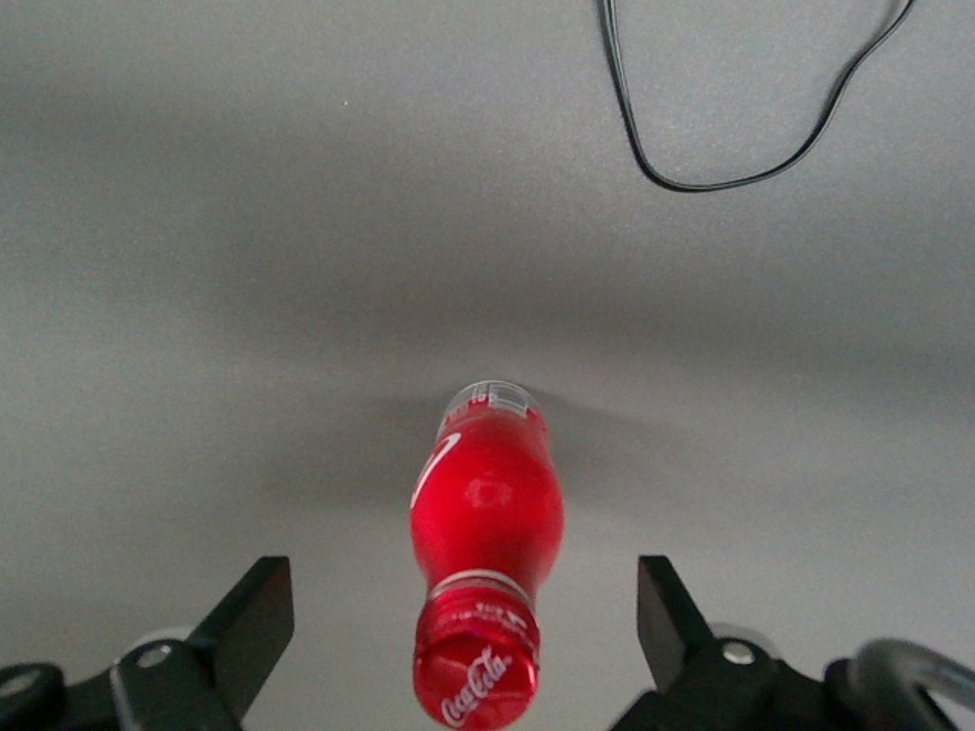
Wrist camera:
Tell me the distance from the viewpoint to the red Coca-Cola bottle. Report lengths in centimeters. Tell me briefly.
Somewhere near 17.6 cm.
